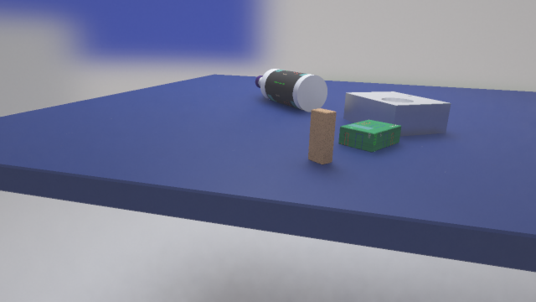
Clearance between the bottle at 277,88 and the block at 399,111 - 7cm
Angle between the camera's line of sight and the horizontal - 17°
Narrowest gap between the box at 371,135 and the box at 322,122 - 7cm
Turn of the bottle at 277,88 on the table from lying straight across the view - 62°
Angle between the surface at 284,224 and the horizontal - 90°
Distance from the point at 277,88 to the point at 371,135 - 32cm
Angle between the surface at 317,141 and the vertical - 0°
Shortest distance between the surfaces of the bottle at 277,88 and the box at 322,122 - 27cm
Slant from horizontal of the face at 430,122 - 90°
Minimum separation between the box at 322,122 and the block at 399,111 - 16cm
